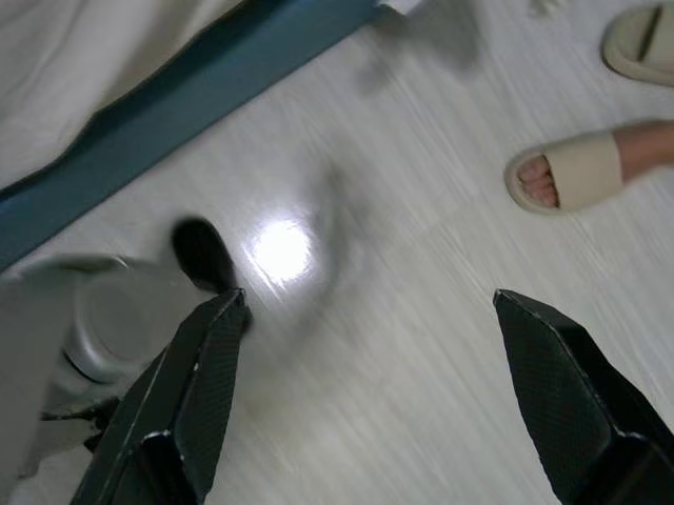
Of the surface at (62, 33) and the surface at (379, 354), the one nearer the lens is the surface at (62, 33).
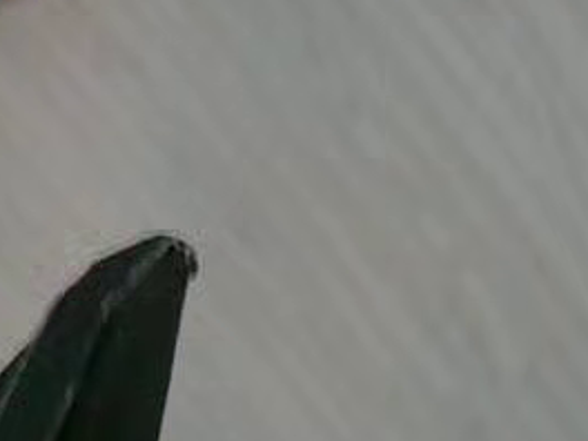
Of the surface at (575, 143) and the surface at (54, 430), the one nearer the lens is the surface at (54, 430).
